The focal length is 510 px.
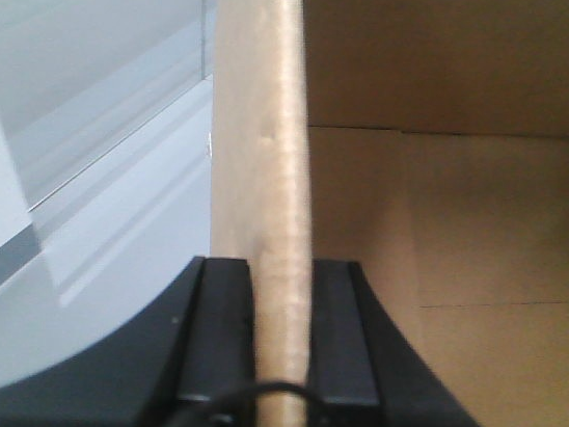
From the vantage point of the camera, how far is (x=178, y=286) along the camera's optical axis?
10.0 cm

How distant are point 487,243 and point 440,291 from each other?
0.05 m

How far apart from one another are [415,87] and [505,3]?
0.08m

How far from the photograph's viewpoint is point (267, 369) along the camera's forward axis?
3.45 inches

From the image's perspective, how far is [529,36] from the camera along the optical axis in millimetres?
267

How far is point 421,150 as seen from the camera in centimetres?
38.1

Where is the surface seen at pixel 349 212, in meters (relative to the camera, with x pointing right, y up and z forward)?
(0.045, 0.001, 0.356)

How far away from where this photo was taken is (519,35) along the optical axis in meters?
0.27

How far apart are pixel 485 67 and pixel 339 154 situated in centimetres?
10.9

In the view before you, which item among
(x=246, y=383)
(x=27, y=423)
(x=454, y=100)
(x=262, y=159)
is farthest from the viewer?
(x=454, y=100)

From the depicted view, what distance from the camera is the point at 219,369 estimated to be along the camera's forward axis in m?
0.08

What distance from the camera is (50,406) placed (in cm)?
6.2

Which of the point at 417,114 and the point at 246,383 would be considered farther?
the point at 417,114

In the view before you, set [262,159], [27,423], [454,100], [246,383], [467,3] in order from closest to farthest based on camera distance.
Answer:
[27,423] < [246,383] < [262,159] < [467,3] < [454,100]

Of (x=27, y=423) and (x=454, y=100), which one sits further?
(x=454, y=100)

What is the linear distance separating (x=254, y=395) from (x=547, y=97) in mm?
326

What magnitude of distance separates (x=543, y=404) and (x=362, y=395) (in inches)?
12.92

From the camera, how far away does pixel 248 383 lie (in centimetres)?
8.2

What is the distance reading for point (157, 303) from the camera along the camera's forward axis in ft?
0.30

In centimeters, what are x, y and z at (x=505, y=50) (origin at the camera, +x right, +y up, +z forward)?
(11.9, 8.8, 27.8)

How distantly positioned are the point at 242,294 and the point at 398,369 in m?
0.03

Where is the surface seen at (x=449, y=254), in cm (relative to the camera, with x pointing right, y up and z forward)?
(11.7, -2.9, 37.2)
